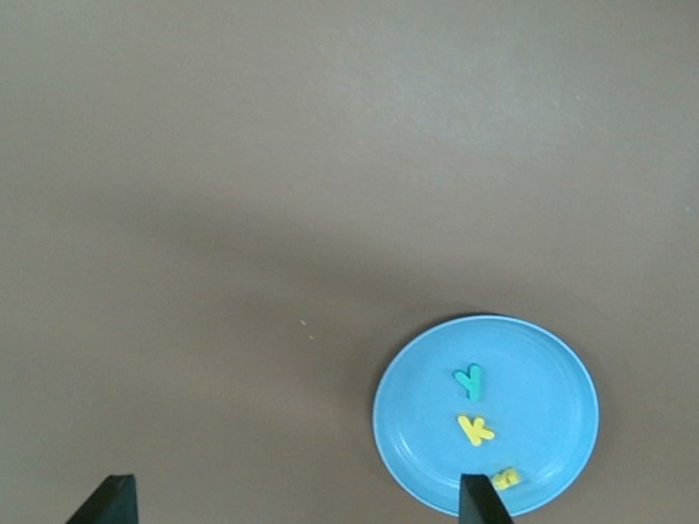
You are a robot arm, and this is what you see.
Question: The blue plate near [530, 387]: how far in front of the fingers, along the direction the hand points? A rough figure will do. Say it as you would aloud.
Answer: thirteen inches

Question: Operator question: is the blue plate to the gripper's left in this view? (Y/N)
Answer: N

